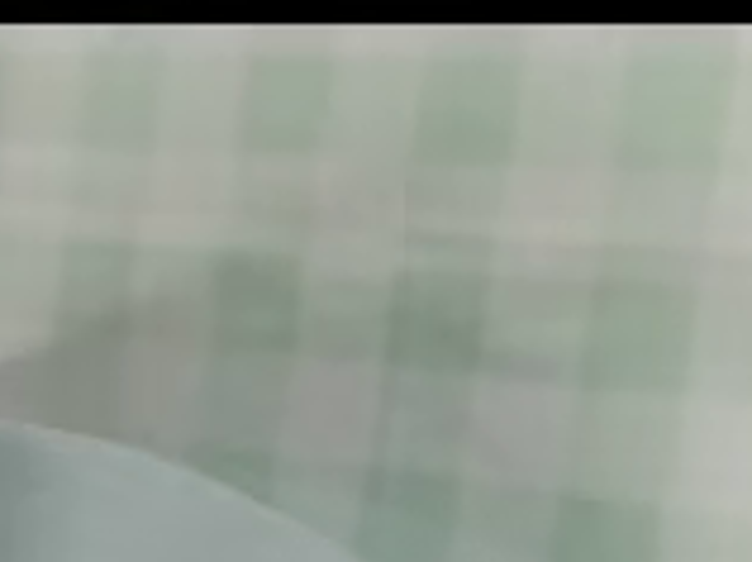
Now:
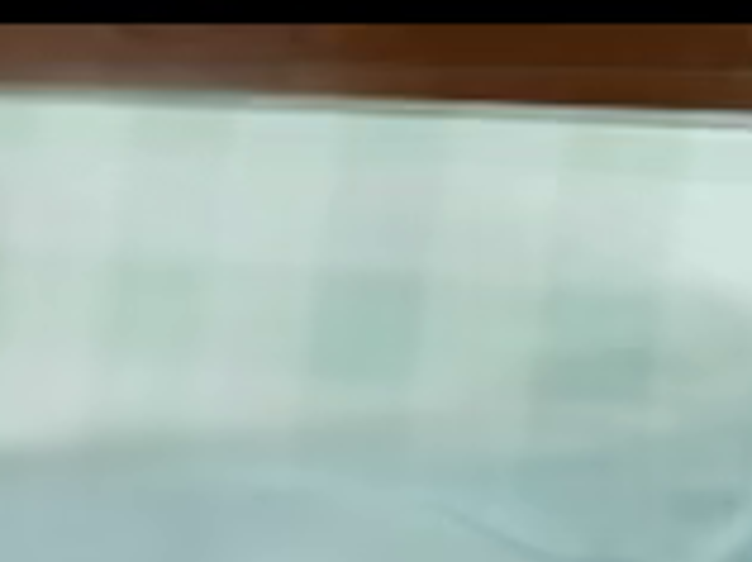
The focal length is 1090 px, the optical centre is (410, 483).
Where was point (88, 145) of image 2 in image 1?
out of view
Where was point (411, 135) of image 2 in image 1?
out of view
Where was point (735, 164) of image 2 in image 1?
out of view
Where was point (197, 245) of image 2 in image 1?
out of view
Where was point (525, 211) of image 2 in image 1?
out of view
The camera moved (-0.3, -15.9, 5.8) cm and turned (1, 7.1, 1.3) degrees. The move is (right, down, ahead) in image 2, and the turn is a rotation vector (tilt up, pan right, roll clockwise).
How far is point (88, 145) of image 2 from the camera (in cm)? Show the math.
Same point in image 1: out of view, so can't triangulate
Depth ≈ 40.6 cm
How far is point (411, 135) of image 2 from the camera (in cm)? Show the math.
Same point in image 1: out of view, so can't triangulate
Depth ≈ 38.2 cm
